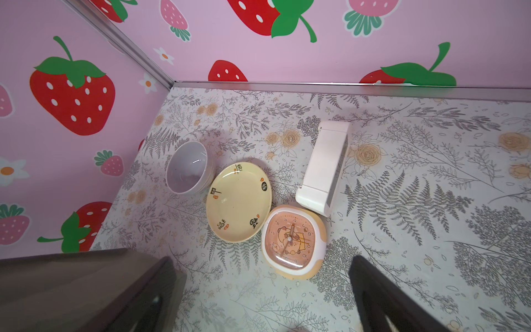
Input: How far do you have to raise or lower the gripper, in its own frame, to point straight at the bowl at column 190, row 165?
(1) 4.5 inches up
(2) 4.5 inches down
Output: (2)
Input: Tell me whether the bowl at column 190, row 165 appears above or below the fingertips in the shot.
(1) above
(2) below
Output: (1)
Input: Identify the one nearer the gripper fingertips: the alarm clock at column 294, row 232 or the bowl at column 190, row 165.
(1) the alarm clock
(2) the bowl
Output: (1)
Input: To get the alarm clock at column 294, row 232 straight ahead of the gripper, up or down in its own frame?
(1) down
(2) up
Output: (1)
